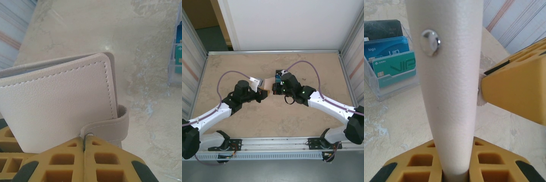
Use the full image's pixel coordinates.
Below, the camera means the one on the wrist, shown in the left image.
**How much more distant from the viewpoint is the table @ (x=146, y=38) than the card holder @ (x=55, y=102)? Reply in plain English.**
The depth of the table @ (x=146, y=38) exceeds that of the card holder @ (x=55, y=102) by 9.2 inches.

**Please determine how far apart the table @ (x=146, y=38) and the card holder @ (x=55, y=102) are. Reply in plain English.**
The distance of the table @ (x=146, y=38) from the card holder @ (x=55, y=102) is about 11.6 inches.

**For this image, determine the depth of the spot at pixel (x=144, y=13). Reply in plain English.**
The z-distance from the camera to the spot at pixel (x=144, y=13) is 13.3 inches.

**Let me check the distance from the spot at pixel (x=41, y=83) to the spot at pixel (x=24, y=57). Reply in plain English.**
The spot at pixel (x=24, y=57) lies at a distance from the spot at pixel (x=41, y=83) of about 21.6 inches.

**How much distance separates the camera from the spot at pixel (x=48, y=106)? Reply in plain English.**
The distance between the lens and the spot at pixel (x=48, y=106) is 3.3 inches.

**Estimate the camera's range to the spot at pixel (x=67, y=80). Reply in plain English.**
Along the camera's viewing axis, the spot at pixel (x=67, y=80) is 3.0 inches out.

**Estimate the distance from the camera to the spot at pixel (x=152, y=137). Reply in plain English.**
The depth of the spot at pixel (x=152, y=137) is 10.2 inches.

